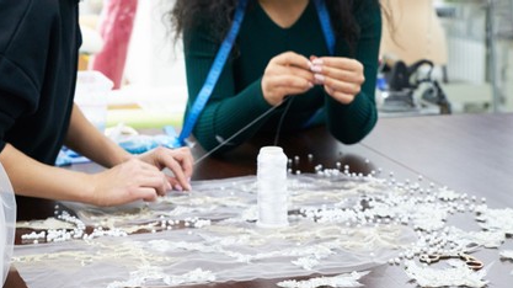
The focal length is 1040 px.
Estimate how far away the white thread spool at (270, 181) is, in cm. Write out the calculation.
Endpoints: (272, 146), (272, 227)
Physical size ≈ 14.0 cm
Apparent size = 227 − 146 = 81 px
Depth = focal length × physical size ÷ apparent size = 1040 × 14.0 ÷ 81 = 179.8 cm
